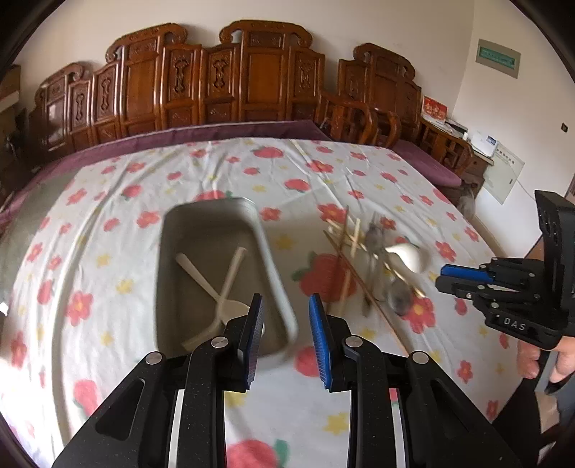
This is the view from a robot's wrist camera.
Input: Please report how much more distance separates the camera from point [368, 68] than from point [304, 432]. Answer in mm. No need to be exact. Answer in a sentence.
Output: Depth-wise, point [368, 68] exceeds point [304, 432] by 847 mm.
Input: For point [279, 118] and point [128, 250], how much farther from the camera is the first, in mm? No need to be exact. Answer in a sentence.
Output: The depth gap between point [128, 250] and the farther point [279, 118] is 842 mm.
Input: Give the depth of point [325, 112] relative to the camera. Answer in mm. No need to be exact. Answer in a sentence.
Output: Relative to the camera, point [325, 112] sits at a depth of 1049 mm.
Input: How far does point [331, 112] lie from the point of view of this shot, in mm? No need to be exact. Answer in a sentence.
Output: The camera sees point [331, 112] at a depth of 987 mm.
